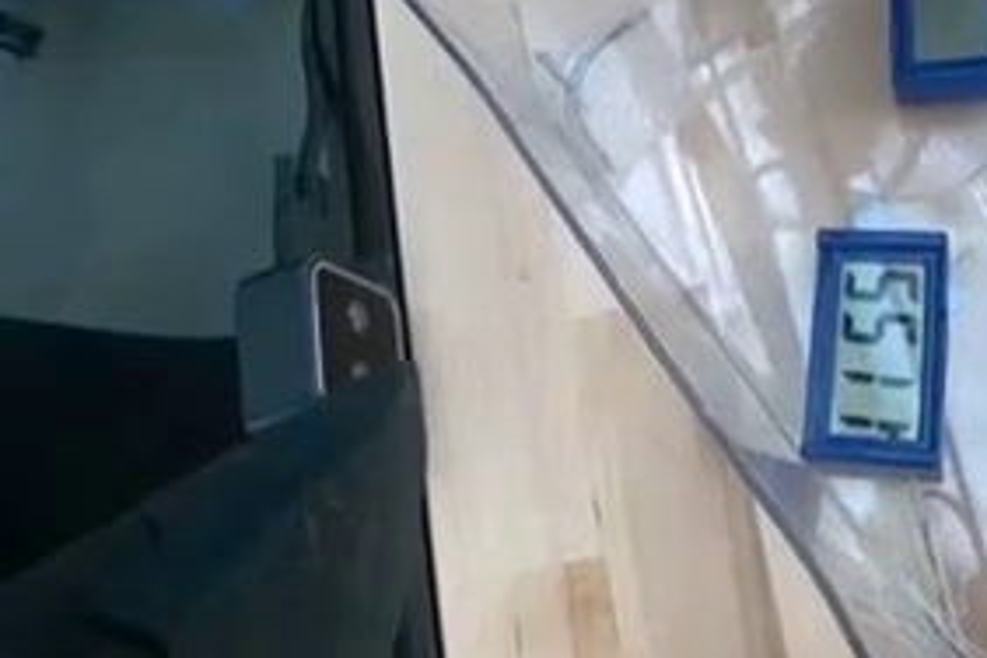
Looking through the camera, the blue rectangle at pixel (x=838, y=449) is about 286 millimeters away.
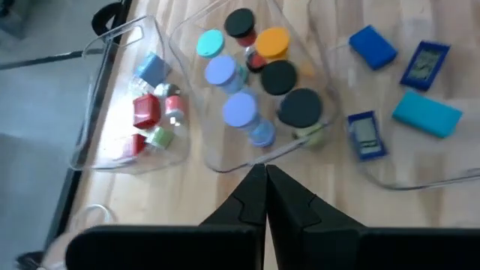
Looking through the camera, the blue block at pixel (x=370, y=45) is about 349 millimeters away.
